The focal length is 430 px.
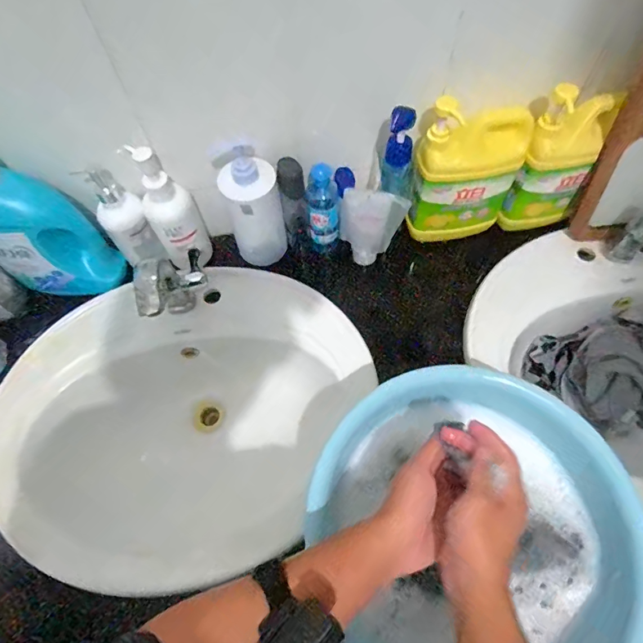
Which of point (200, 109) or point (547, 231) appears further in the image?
point (547, 231)

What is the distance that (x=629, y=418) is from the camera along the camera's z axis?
0.633 m

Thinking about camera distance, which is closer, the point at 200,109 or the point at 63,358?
the point at 200,109

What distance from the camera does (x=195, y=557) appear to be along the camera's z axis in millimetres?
555

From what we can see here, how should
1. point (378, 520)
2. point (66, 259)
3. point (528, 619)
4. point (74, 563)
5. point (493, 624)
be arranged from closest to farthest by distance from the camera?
point (493, 624) → point (378, 520) → point (528, 619) → point (74, 563) → point (66, 259)

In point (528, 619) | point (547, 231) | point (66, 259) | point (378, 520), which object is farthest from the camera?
point (547, 231)

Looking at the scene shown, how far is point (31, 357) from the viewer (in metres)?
0.643

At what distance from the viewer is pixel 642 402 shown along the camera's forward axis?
63.2 centimetres

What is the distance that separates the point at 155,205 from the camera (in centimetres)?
61.6

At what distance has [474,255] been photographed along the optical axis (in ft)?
2.454

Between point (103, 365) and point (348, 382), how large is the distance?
37.4 cm

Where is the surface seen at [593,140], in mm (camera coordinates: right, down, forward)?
(366, -244, 583)

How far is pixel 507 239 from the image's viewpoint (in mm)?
730

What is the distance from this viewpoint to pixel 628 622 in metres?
0.399

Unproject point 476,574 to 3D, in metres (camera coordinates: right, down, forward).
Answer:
(0.124, 0.201, 0.345)

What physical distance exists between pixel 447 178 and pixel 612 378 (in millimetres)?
383

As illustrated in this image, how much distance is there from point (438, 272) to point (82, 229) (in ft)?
1.876

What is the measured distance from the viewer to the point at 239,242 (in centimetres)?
72.1

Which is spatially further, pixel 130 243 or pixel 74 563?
pixel 130 243

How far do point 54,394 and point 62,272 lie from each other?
0.182m

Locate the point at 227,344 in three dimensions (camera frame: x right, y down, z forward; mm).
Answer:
(-156, 38, 718)

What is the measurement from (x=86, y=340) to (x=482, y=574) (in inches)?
23.80

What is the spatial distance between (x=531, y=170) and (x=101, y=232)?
630 mm
